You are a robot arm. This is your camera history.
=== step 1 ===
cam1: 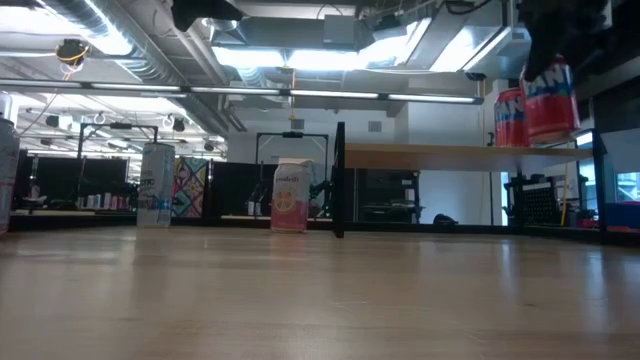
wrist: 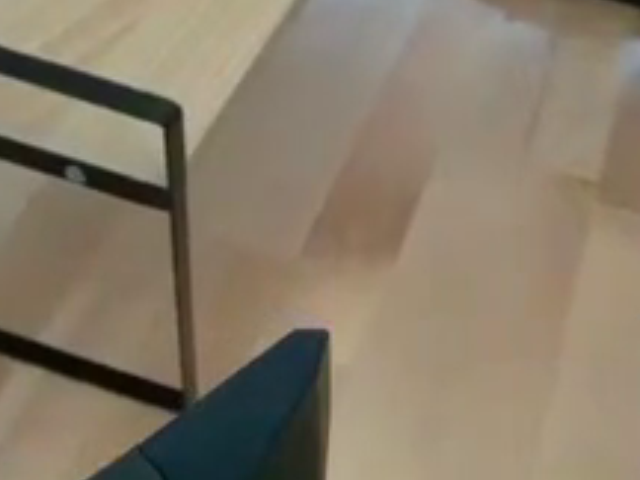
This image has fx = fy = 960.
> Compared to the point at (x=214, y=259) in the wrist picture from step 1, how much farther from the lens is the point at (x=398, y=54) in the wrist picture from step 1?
11.8 centimeters.
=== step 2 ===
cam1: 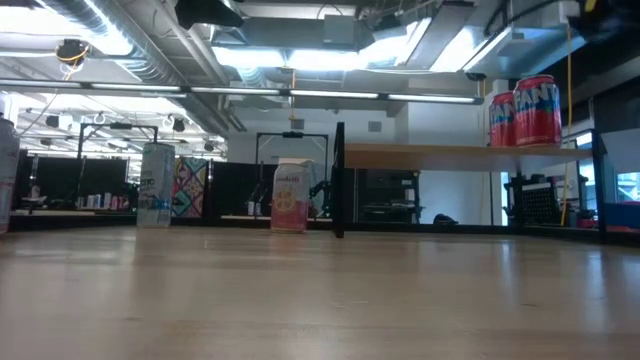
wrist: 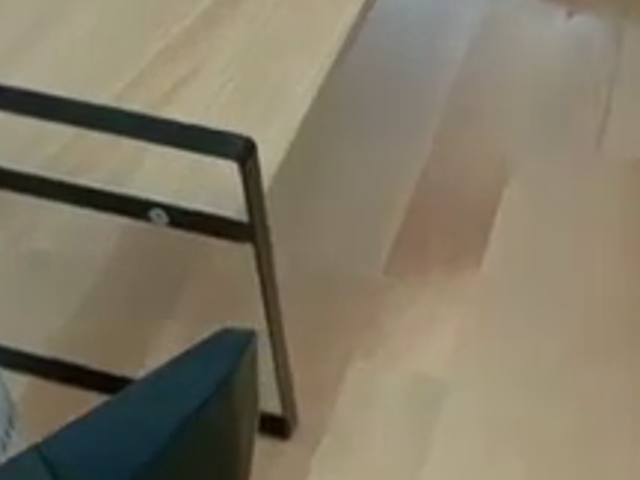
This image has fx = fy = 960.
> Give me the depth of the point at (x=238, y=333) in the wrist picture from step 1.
46.4 centimeters.
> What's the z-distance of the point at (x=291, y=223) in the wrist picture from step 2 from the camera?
52.3 centimeters.
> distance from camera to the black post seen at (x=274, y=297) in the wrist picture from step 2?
36.4 centimeters.
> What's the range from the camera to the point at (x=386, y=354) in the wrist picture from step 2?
46.3 centimeters.
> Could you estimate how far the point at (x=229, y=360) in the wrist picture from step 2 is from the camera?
9.6 centimeters.
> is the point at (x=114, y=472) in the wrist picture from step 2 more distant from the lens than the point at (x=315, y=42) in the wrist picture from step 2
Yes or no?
No.
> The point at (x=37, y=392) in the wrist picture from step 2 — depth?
46.2 centimeters.
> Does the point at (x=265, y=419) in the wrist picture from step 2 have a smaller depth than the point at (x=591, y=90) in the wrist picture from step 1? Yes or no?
Yes.
